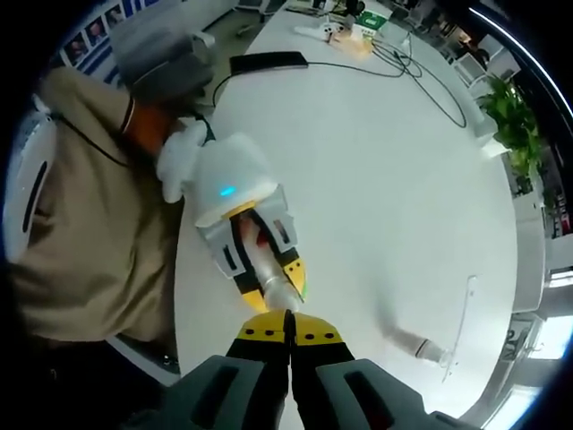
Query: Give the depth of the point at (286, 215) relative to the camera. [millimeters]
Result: 190mm
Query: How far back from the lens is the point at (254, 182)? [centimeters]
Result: 12.2cm
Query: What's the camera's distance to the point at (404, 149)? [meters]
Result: 0.305m
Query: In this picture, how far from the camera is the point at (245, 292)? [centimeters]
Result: 18.3cm
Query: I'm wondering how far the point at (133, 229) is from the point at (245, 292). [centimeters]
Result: 19.3cm
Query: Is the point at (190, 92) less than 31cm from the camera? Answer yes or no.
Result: no
